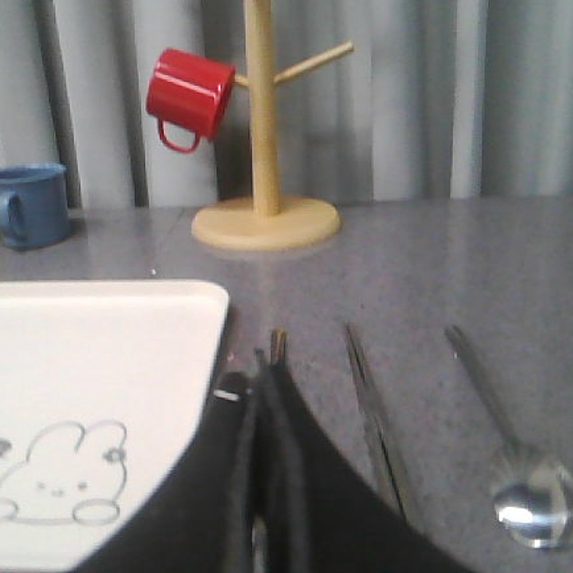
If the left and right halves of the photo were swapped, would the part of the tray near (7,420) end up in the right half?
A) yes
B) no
A
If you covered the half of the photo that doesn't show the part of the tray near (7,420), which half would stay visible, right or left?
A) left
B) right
A
